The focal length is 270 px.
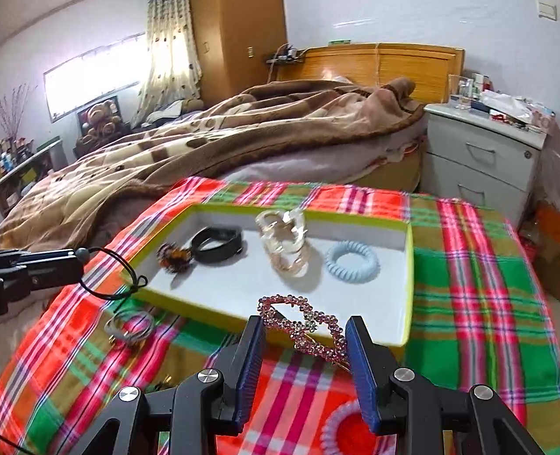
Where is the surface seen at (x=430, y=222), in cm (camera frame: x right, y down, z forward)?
(18.9, -1.0, 30.5)

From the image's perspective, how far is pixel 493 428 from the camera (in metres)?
0.04

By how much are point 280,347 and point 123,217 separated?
49.6cm

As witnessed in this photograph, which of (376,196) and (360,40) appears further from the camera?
(360,40)

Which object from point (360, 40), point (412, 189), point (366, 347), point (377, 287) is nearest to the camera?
point (366, 347)

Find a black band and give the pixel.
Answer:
(217,239)

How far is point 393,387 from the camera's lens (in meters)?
0.07

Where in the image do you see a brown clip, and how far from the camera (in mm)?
(175,257), 275 mm

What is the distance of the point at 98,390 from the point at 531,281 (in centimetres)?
44.9

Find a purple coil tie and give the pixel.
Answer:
(356, 440)

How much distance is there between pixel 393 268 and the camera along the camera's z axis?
249 mm

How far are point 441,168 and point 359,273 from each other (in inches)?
28.84

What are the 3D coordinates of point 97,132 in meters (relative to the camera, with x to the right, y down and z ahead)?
(-1.514, -0.822, 1.766)

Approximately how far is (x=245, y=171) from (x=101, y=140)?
186.4 centimetres

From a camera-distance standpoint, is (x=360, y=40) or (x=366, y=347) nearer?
(x=366, y=347)

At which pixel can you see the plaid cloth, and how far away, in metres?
(480, 286), 0.206 metres

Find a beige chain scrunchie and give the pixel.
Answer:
(285, 242)

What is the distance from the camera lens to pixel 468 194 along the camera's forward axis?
706 mm

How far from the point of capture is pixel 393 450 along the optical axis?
10.9 cm

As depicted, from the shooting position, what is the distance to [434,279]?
23.1 cm

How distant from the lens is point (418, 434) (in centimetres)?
4.4

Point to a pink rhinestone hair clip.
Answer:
(302,323)

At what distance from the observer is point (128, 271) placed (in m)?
0.26
